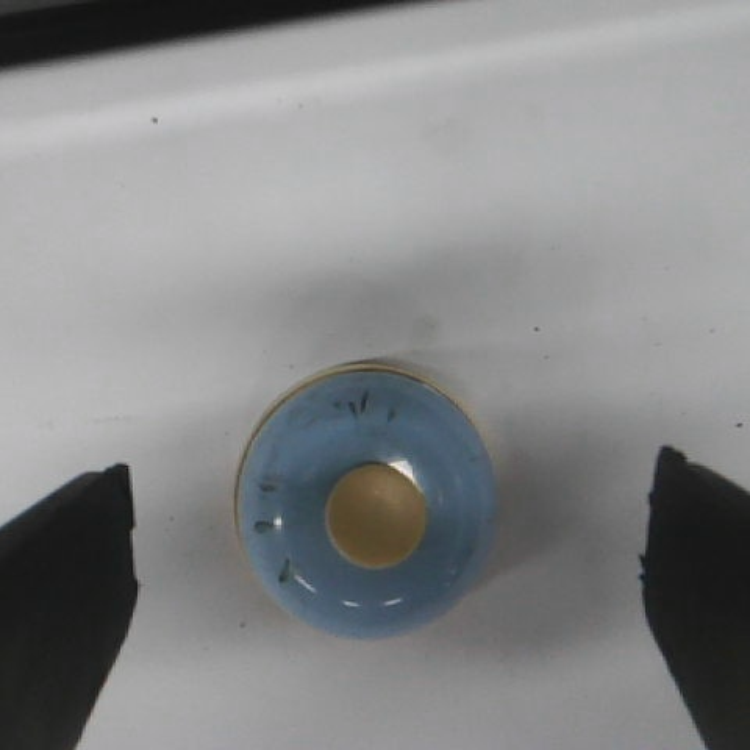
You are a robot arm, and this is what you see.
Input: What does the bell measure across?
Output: 56mm
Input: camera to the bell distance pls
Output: 155mm
